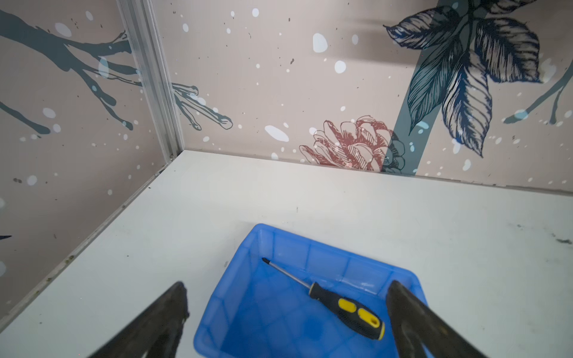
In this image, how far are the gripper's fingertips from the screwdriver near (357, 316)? 17.4 cm away.
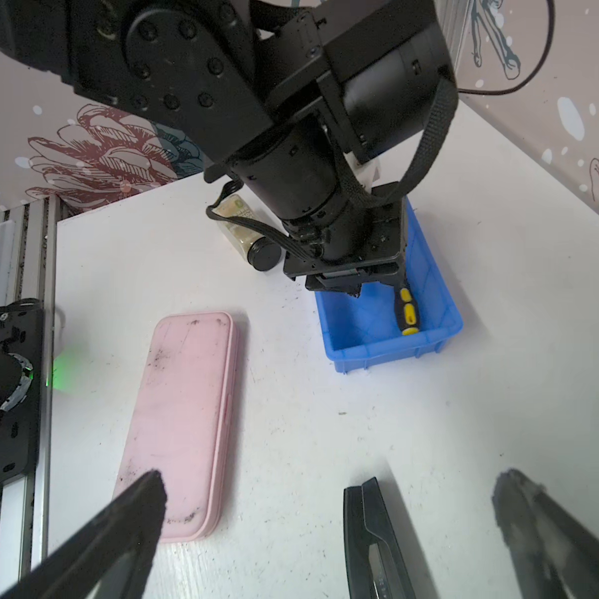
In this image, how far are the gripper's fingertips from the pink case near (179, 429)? 27.1 cm away.
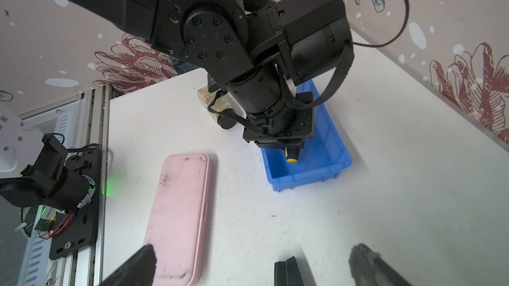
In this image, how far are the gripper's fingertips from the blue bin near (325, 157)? 31.1 cm away.
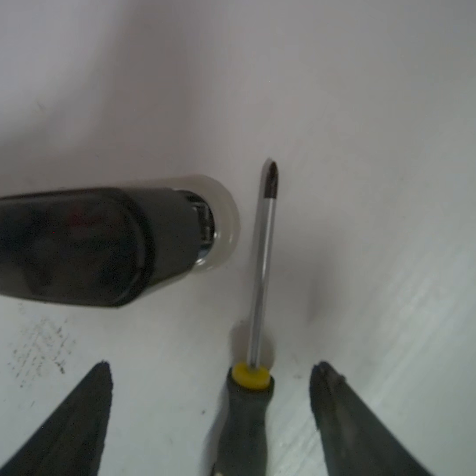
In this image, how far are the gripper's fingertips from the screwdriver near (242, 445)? 3.8 cm away.
